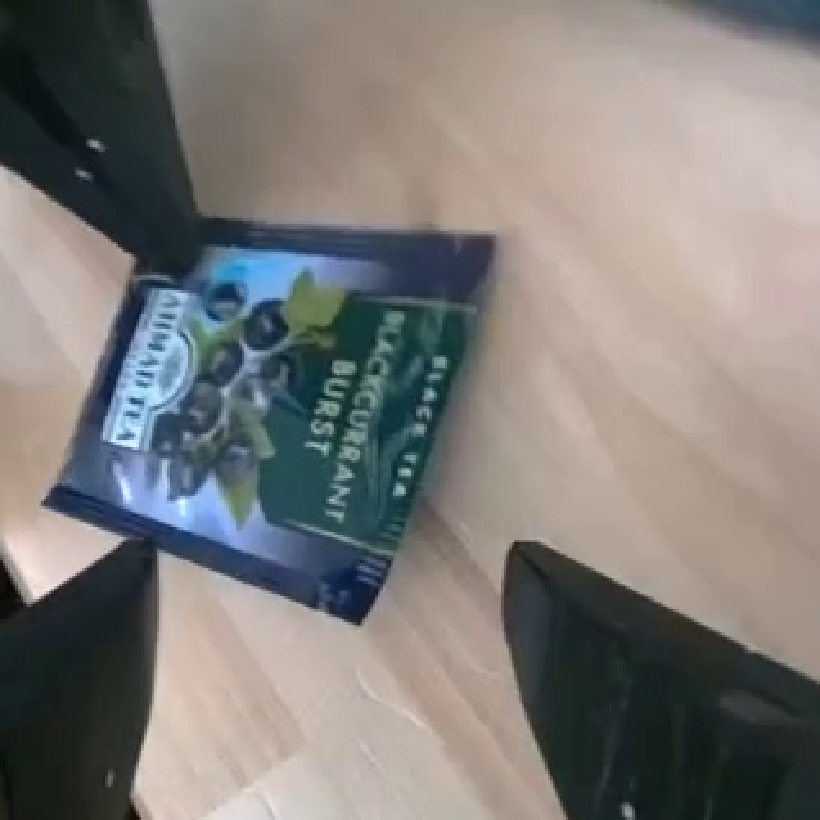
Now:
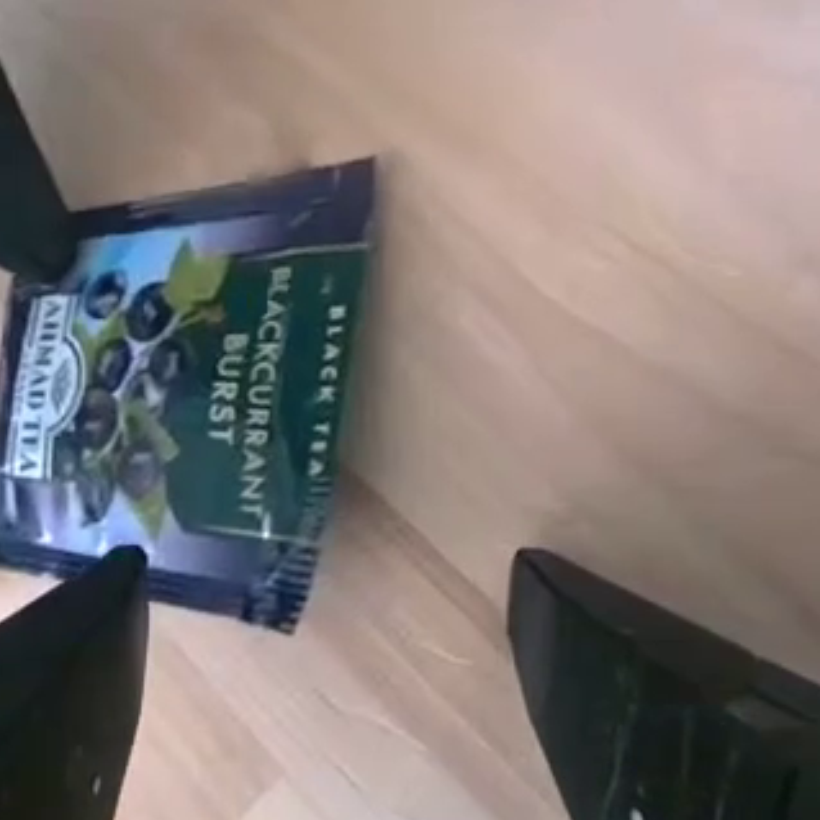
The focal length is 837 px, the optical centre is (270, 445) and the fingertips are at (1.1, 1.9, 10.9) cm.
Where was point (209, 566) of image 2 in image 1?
[285, 556]
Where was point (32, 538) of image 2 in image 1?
[117, 501]
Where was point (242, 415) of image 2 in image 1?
[340, 432]
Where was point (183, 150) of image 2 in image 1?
[319, 187]
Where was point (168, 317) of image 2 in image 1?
[283, 333]
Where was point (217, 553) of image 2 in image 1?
[295, 546]
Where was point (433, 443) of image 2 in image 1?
[501, 486]
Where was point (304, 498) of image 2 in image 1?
[384, 513]
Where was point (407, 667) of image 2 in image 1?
[441, 672]
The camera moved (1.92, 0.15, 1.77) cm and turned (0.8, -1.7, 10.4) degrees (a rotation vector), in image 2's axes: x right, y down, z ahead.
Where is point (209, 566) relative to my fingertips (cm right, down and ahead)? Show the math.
Same point in image 1: (285, 556)
Lens distortion: small
Without the rotation = (285, 556) rotated by (-0.8, 1.7, -10.4) degrees = (331, 561)
Parallax in x = 331 - 209 = 122 px
Pixels from centre = 331 - 270 = 61 px
Depth = (focal length * move right - pixels from centre * move ahead) / parallax = (837 * 1.92 - 61 * 1.77) / 122 = (1607.04 - 107.97) / 122 = 1499.07 / 122 = 12.3 cm
Right of the camera = (x - centre x) * depth / focal length = (209 - 270) * 12.3 / 837 = -0.9 cm
Down from the camera = (y - centre y) * depth / focal length = (566 - 445) * 12.3 / 837 = 1.8 cm
Offset = (right, down, depth) - fingertips = (-0.9, 1.8, 12.3) - (1.1, 1.9, 10.9) = (-2.0, -0.1, 1.4) cm
Would the fingertips close on that exact spot? maybe
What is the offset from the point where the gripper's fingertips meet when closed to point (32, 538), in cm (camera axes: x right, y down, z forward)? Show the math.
Same point in image 1: (117, 501)
Lens distortion: small
Without the rotation = (117, 501) rotated by (-0.8, 1.7, -10.4) degrees = (156, 537)
Parallax in x = 156 - 32 = 124 px
Pixels from centre = 156 - 270 = -114 px
Depth = (focal length * move right - pixels from centre * move ahead) / parallax = (837 * 1.92 - (-114) * 1.77) / 124 = (1607.04 - (-201.78)) / 124 = 1808.82 / 124 = 14.6 cm
Right of the camera = (x - centre x) * depth / focal length = (32 - 270) * 14.6 / 837 = -4.2 cm
Down from the camera = (y - centre y) * depth / focal length = (538 - 445) * 14.6 / 837 = 1.6 cm
Offset = (right, down, depth) - fingertips = (-4.2, 1.6, 14.6) - (1.1, 1.9, 10.9) = (-5.3, -0.3, 3.7) cm
Would the fingertips close on that exact spot? no
